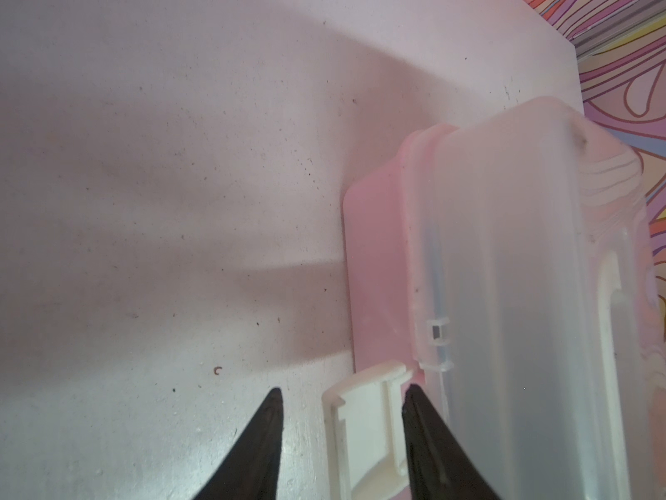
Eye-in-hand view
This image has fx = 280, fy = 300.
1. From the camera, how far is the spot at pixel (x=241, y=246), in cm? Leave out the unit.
16.3
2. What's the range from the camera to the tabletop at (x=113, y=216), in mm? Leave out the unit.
134
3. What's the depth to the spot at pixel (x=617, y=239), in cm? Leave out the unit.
12.3
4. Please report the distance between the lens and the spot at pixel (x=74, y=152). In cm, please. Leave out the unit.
12.9
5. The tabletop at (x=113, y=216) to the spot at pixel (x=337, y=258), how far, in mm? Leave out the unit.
125
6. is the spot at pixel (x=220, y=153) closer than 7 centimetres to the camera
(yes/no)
no
